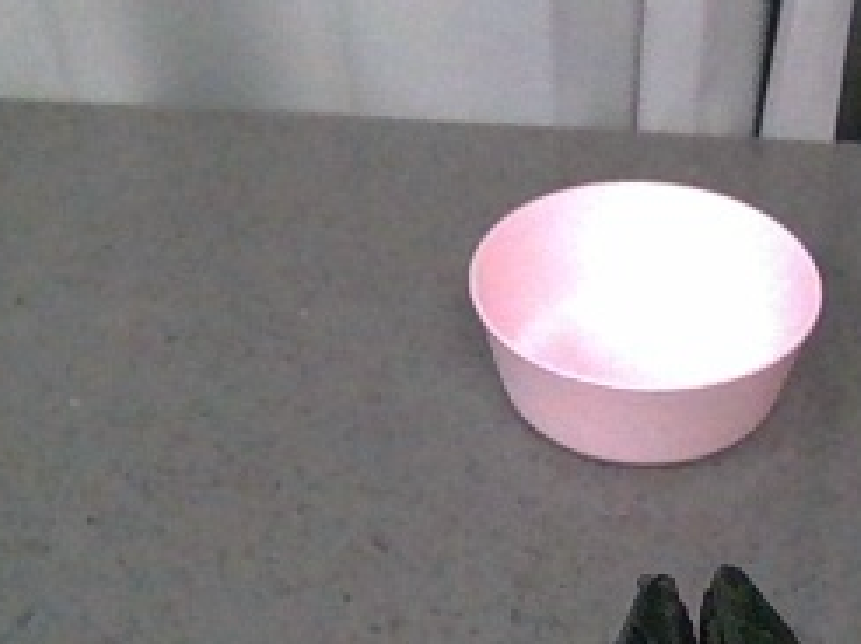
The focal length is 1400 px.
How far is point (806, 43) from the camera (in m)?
0.616
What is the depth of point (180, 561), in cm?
42.7
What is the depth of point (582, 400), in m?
0.439
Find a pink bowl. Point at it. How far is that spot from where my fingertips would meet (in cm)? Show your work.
Where the fingertips would meet: pixel (687, 609), depth ≈ 10.0 cm
Pink bowl: pixel (642, 306), depth ≈ 52.5 cm
Forward = object depth − fingertip depth = 52.5 − 10.0 = 42.5 cm
Right of the fingertips ≈ 1.6 cm
Down from the fingertips ≈ -1.9 cm
Distance = √(forward² + right² + down²) = √(42.5² + 1.6² + (-1.9)²) = 42.6 cm
